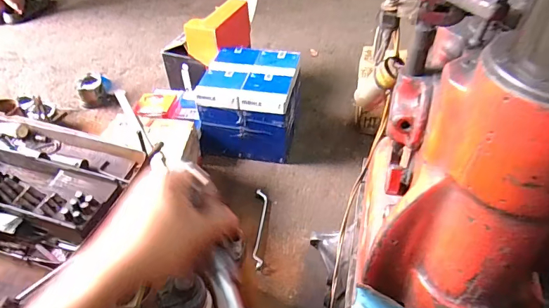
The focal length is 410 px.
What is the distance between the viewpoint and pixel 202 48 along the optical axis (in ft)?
3.802

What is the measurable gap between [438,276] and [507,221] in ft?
0.335

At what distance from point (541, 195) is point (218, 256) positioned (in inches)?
9.35

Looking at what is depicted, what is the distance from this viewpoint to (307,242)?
94.4 cm

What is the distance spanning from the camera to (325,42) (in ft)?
5.291

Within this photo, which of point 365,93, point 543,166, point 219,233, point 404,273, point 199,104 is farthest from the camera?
point 199,104

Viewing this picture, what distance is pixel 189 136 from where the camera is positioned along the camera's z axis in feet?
3.159

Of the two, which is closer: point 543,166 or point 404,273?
point 543,166

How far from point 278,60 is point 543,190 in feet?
2.989

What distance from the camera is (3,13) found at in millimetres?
1780

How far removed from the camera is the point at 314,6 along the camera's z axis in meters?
1.844

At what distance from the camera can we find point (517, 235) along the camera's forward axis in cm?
30.4

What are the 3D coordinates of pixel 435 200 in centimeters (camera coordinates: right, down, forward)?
(13.1, 3.8, 33.9)

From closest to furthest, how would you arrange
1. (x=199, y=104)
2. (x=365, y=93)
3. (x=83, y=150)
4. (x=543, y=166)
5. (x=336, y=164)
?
1. (x=543, y=166)
2. (x=365, y=93)
3. (x=83, y=150)
4. (x=199, y=104)
5. (x=336, y=164)

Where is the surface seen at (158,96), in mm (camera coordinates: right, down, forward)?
(-331, -163, 1140)

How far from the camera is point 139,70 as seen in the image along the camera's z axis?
148.7cm

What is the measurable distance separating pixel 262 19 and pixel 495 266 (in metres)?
1.577

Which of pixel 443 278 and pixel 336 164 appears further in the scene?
pixel 336 164

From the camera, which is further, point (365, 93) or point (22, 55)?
point (22, 55)

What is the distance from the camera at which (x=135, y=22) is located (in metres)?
1.772

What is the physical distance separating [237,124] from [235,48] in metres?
0.267

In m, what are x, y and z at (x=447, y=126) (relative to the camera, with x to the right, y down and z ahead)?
(0.130, -0.021, 0.311)

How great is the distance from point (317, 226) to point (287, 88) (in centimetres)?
34.6
